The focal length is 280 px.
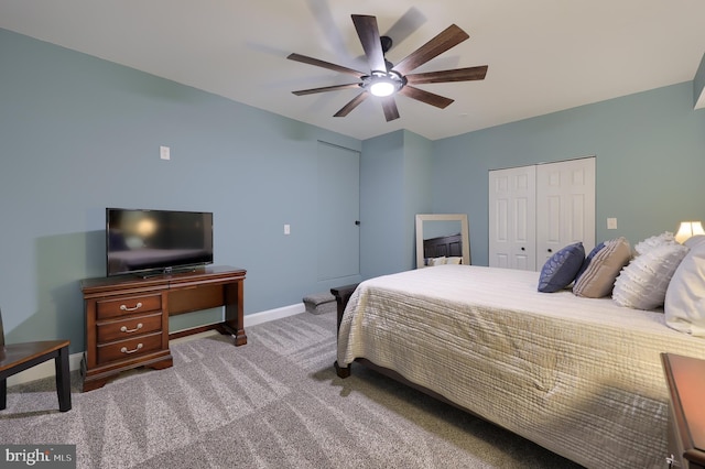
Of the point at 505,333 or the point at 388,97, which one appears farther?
the point at 388,97

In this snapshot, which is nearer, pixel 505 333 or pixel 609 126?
pixel 505 333

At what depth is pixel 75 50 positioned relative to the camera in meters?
2.36

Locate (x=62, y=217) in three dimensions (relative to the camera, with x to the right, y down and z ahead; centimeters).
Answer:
(-239, -14, 234)

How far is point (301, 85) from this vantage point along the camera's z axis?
113 inches

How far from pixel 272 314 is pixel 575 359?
123 inches

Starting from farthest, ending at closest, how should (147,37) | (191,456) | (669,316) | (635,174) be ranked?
(635,174) → (147,37) → (191,456) → (669,316)

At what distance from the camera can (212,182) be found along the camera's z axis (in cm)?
315

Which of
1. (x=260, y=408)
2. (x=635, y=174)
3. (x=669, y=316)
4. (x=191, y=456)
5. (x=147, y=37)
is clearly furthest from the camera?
(x=635, y=174)

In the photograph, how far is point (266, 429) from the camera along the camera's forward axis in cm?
166

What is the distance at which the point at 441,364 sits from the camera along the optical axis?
1693mm

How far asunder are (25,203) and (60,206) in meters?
0.18

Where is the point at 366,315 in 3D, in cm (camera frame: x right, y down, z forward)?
(10, 61, 212)

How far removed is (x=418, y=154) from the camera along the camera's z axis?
4457 mm

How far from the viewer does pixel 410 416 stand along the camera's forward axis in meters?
1.77

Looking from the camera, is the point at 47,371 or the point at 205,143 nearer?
the point at 47,371

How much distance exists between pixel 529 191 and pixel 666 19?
206 cm

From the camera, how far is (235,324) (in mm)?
2955

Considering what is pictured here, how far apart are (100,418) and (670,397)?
106 inches

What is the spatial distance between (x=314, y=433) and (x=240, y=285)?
1.68m

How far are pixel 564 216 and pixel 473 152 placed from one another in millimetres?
1505

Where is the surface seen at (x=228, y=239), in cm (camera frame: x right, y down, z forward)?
(-144, 6, 329)

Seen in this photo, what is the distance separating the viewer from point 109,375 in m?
2.11
